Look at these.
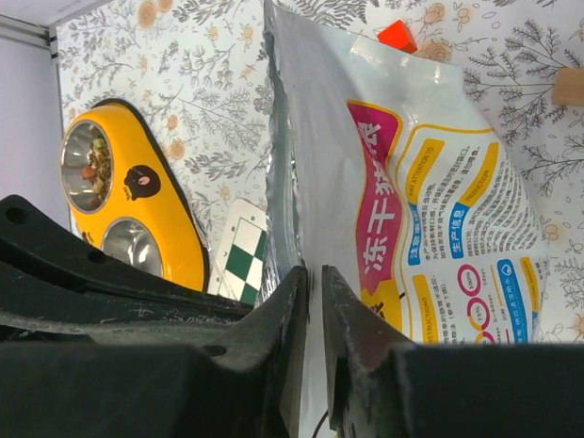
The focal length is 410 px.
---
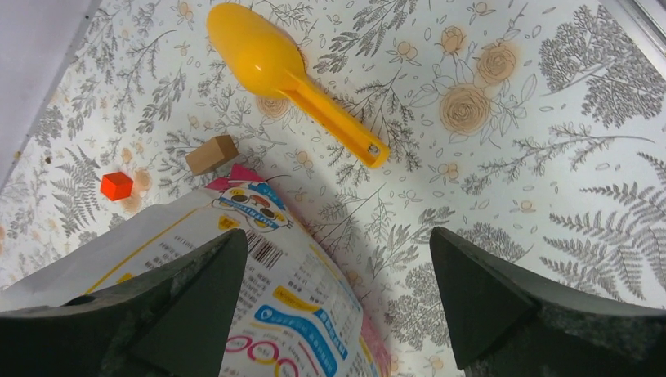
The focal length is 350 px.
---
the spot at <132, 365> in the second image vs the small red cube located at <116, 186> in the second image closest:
the spot at <132, 365> in the second image
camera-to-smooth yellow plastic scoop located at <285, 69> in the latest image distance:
12 inches
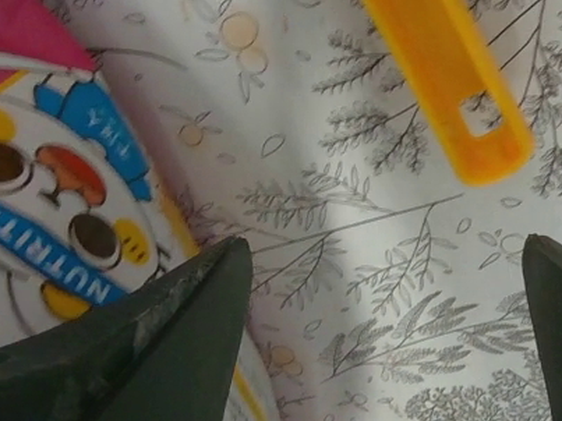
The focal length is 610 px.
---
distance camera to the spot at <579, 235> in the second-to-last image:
11 inches
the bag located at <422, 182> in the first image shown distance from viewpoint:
8 inches
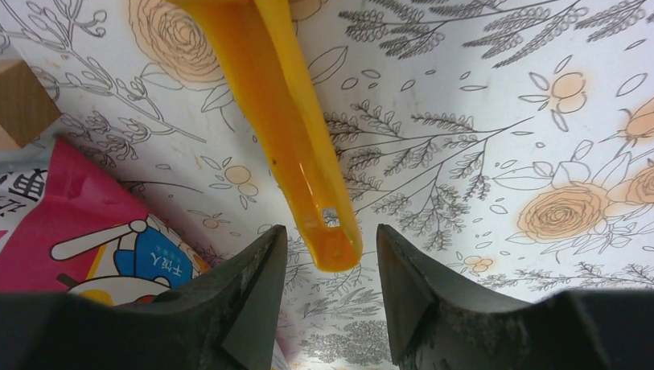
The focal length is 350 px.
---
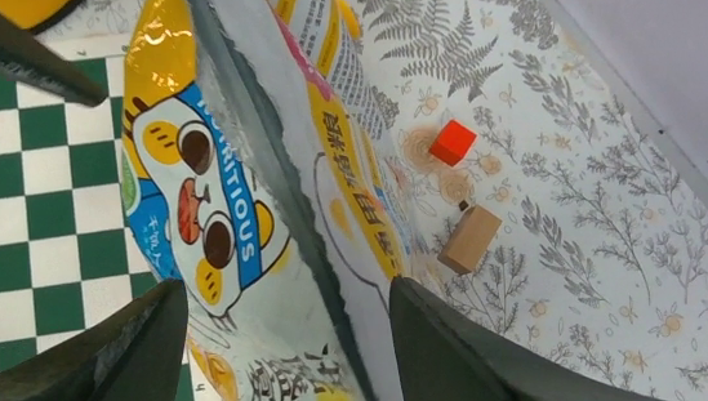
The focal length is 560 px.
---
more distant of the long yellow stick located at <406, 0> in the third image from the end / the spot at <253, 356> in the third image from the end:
the spot at <253, 356> in the third image from the end
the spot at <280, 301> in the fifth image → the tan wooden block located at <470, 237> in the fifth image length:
10 inches
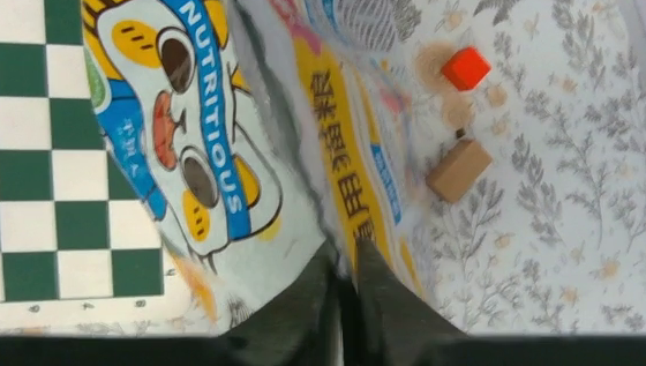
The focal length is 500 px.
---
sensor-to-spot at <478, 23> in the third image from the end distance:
4 inches
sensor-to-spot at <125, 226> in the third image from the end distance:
6 inches
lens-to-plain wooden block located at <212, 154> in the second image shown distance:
15 inches
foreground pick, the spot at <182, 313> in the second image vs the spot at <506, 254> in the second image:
the spot at <182, 313> in the second image
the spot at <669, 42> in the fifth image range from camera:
20 inches
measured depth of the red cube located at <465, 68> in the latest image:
15 inches
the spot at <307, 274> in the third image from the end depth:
9 inches
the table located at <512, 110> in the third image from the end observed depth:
5 inches
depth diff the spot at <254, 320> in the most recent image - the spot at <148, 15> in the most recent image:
-4 inches
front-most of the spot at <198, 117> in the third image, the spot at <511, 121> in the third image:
the spot at <511, 121> in the third image
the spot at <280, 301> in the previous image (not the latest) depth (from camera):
9 inches
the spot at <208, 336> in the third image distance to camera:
5 inches
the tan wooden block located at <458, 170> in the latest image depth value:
16 inches
